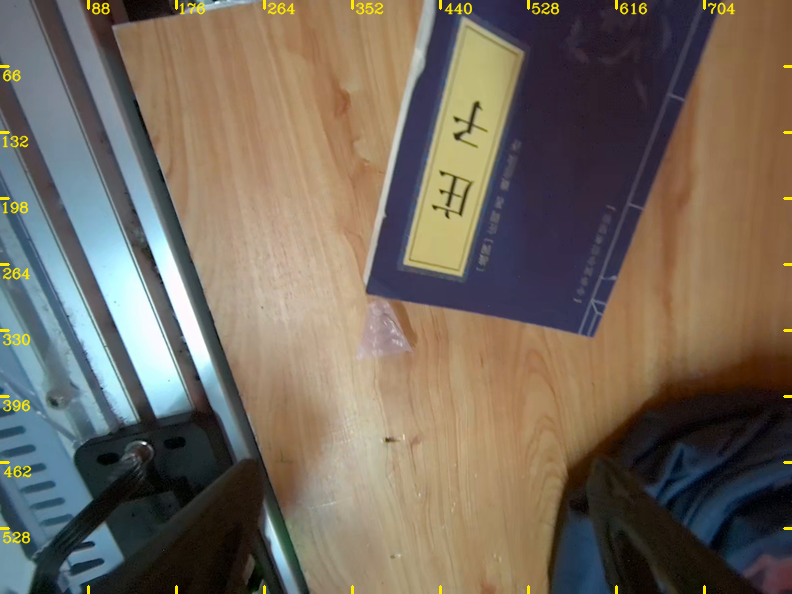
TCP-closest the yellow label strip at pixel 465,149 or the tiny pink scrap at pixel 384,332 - the tiny pink scrap
